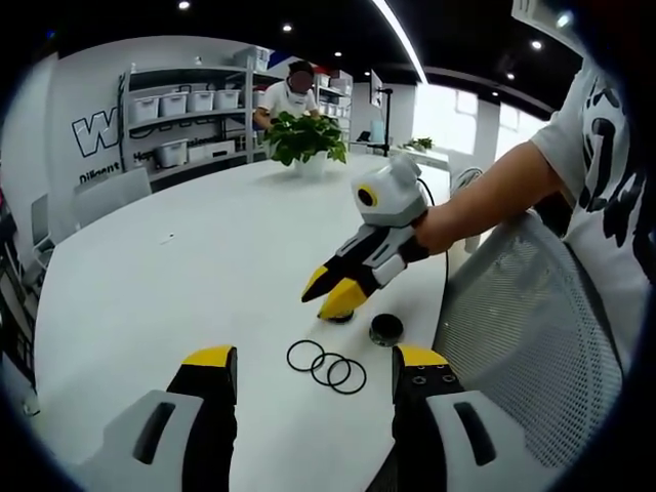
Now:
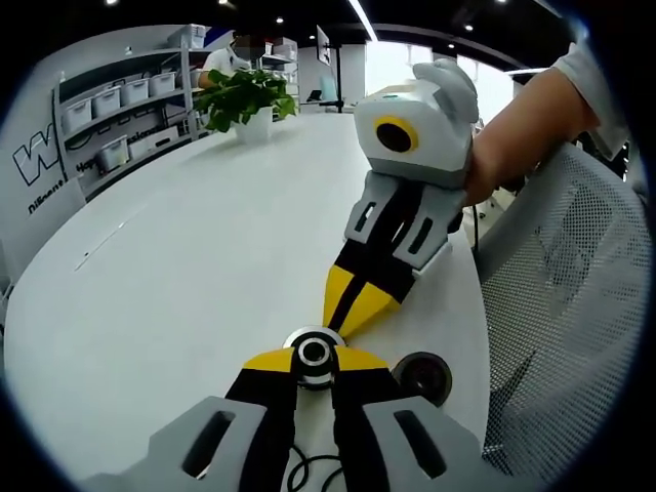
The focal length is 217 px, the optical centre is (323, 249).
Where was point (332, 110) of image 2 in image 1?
[379, 152]
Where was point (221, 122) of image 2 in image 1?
[285, 156]
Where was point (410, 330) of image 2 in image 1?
[388, 309]
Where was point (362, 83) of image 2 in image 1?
[410, 126]
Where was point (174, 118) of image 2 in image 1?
[233, 132]
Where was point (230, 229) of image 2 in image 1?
[295, 243]
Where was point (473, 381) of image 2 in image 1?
[418, 342]
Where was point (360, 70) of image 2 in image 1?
[409, 112]
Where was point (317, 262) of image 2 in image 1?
hidden
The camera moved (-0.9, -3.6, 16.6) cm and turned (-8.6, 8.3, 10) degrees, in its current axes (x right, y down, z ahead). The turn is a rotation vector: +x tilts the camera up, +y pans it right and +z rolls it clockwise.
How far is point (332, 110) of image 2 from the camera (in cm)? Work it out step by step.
In image 1: (379, 152)
Lens distortion: too large to triangulate
Estimated depth ≈ 197.1 cm
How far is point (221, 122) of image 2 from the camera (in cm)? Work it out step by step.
In image 1: (285, 156)
Lens distortion: too large to triangulate
Estimated depth ≈ 58.8 cm
